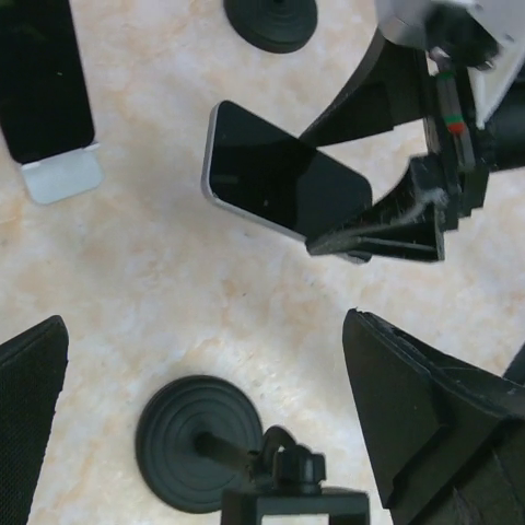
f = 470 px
Operator question: is the phone stand @ (191, 447) to the gripper's left in this view? (yes/no) -> Yes.
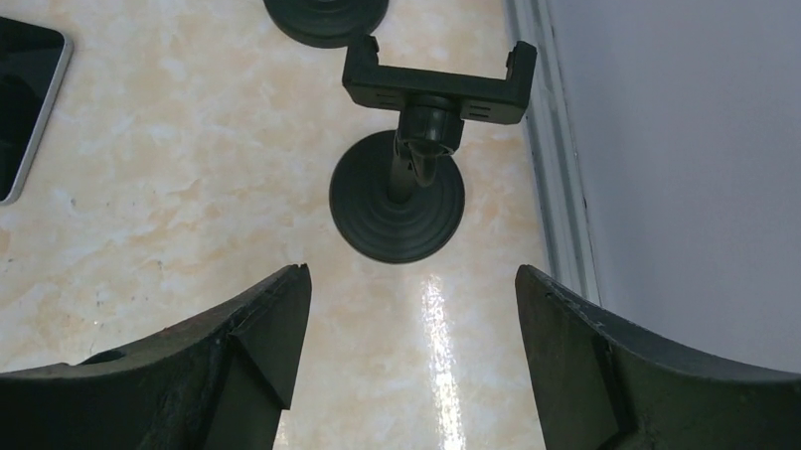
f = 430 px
Operator question: is the phone @ (36, 48) to the gripper's left in this view? (yes/no) -> Yes.
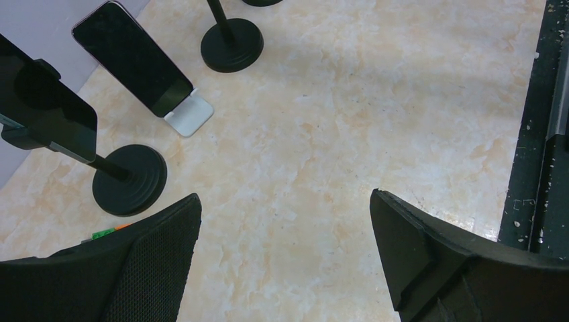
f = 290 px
Operator question: is the black phone @ (109, 33) to the gripper's left in this view? (yes/no) -> Yes.
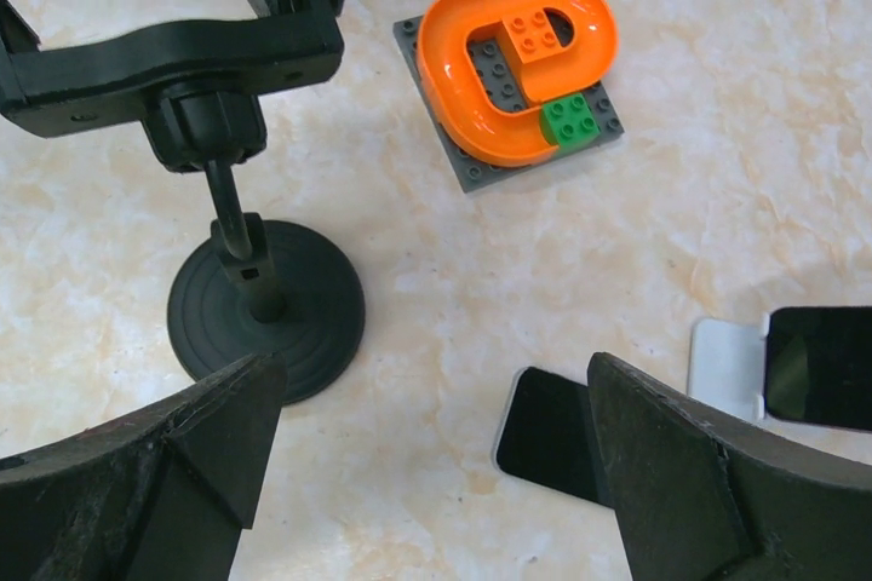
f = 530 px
Operator question: is the glossy black rectangular phone @ (860, 360) to the gripper's left in this view? (yes/no) -> No.
